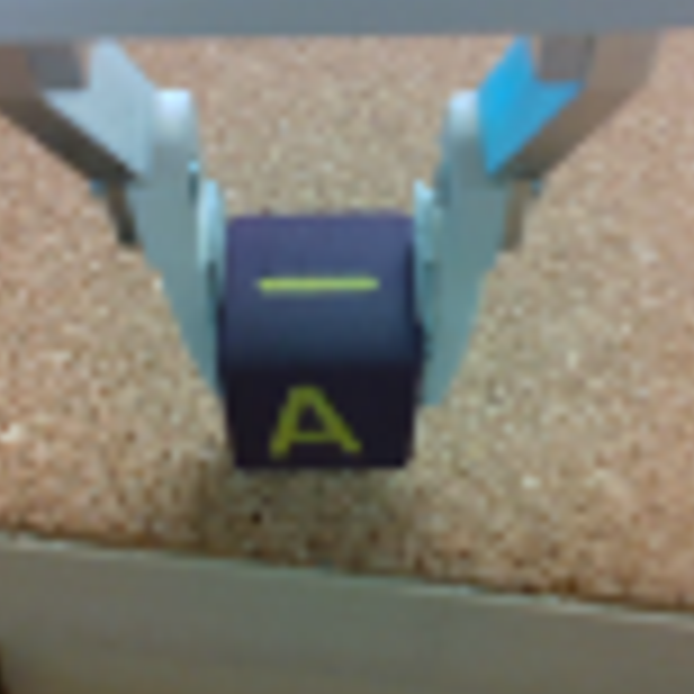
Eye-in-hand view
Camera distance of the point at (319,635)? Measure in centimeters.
21.8 centimeters, roughly.

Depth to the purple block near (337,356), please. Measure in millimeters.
184 millimeters or so.

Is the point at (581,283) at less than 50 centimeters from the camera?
Yes

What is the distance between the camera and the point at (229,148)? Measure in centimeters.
32.1 centimeters.

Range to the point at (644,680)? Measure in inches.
It's 9.0 inches away.

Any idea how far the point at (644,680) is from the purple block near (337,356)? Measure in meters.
Somewhere around 0.115 meters.

